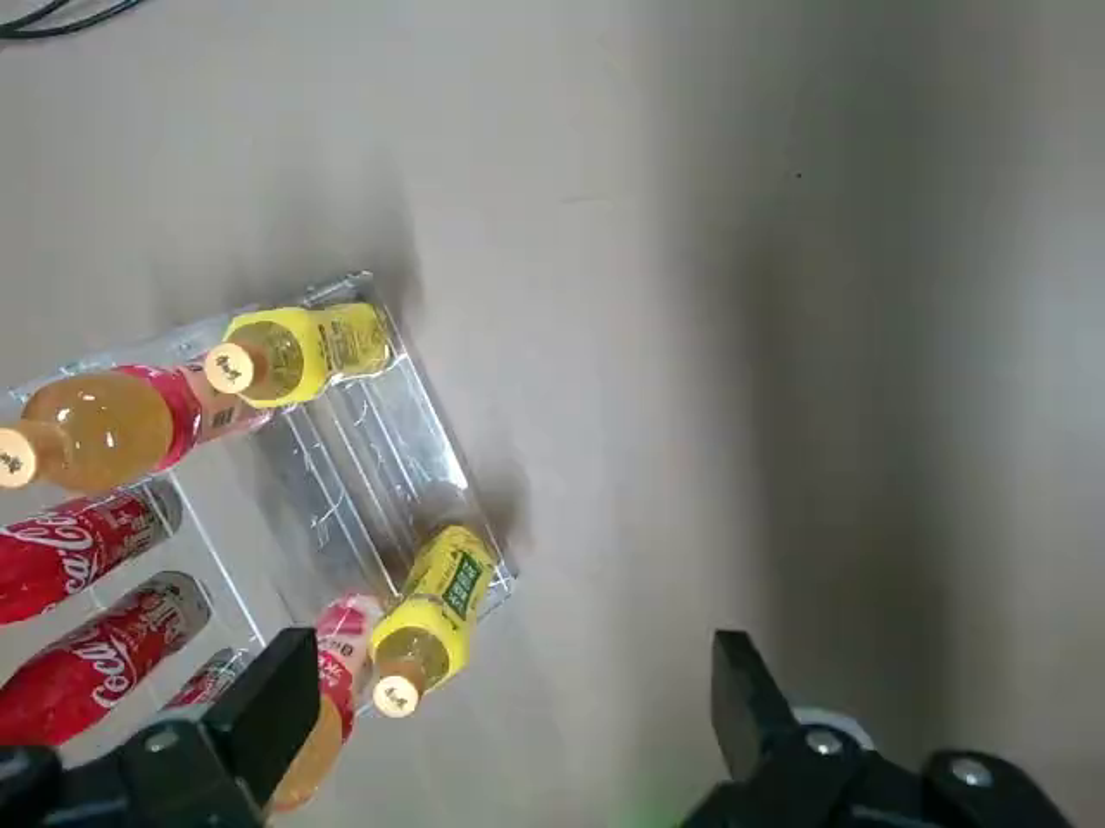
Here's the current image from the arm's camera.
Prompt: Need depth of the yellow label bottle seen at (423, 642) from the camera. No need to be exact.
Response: 445 millimetres

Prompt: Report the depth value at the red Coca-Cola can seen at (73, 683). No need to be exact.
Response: 362 millimetres

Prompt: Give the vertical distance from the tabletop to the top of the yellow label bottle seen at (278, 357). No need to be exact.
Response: 222 millimetres

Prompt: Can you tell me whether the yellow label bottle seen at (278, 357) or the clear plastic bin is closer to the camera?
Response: the yellow label bottle

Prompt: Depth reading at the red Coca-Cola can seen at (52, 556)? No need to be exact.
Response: 356 millimetres

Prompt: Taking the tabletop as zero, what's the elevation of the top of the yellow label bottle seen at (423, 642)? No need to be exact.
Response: 222 millimetres

